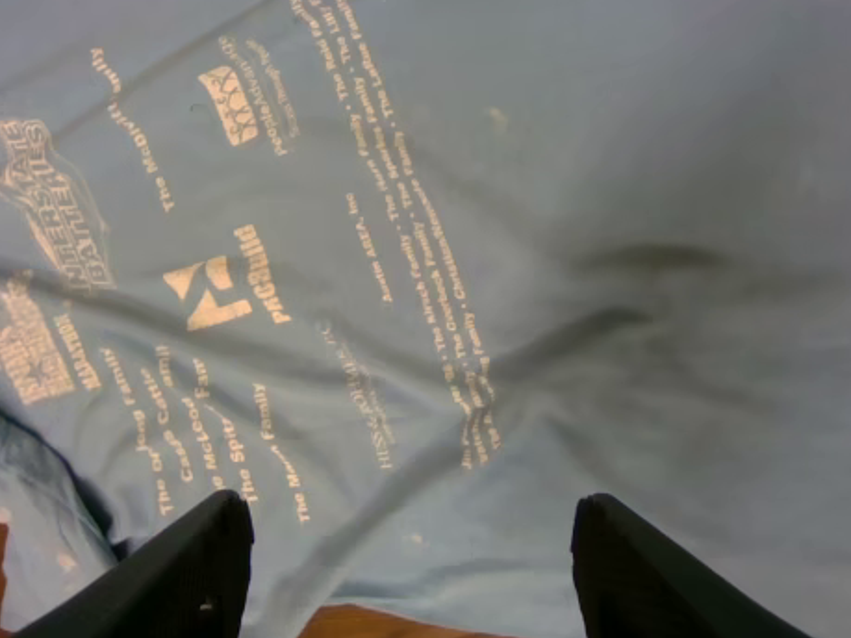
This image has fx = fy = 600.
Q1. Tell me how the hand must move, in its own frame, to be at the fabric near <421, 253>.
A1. right: 0.2 in, then down: 1.0 in, then forward: 7.7 in

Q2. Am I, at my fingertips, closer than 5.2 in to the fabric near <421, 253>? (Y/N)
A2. N

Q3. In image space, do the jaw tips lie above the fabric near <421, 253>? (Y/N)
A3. N

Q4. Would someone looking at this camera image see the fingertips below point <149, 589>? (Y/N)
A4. N

